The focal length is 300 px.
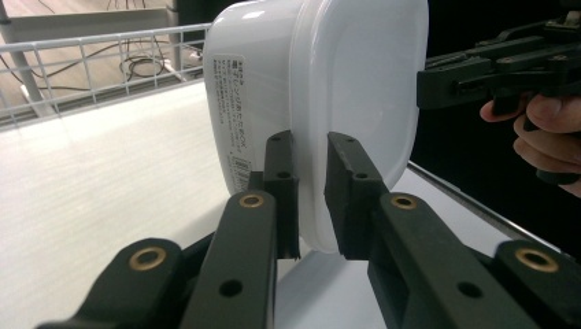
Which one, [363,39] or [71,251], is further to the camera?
[71,251]

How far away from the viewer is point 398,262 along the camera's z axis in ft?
0.210

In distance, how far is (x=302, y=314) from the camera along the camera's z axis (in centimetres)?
34.6

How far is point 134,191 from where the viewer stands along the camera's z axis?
0.419 metres

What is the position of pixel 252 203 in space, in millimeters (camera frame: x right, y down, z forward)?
(-10, 10, 77)

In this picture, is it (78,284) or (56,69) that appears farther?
(56,69)

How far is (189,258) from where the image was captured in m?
0.068

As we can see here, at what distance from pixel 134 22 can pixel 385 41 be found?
1.648 metres

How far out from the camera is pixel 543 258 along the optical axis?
6.1cm

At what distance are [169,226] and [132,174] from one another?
11.6 cm

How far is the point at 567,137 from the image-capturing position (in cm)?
20.0

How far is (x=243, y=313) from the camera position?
1.81 inches

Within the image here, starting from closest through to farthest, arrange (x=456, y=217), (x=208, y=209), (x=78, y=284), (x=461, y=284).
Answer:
1. (x=461, y=284)
2. (x=78, y=284)
3. (x=208, y=209)
4. (x=456, y=217)

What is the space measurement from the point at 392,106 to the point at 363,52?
0.168ft

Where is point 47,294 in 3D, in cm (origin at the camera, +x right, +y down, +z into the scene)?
(-24.5, 13.0, 29.7)

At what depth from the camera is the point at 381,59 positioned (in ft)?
0.580

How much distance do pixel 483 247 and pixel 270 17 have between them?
0.510 m

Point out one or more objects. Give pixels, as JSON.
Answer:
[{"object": "container", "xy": [343, 70]}, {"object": "wire basket", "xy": [103, 62]}]
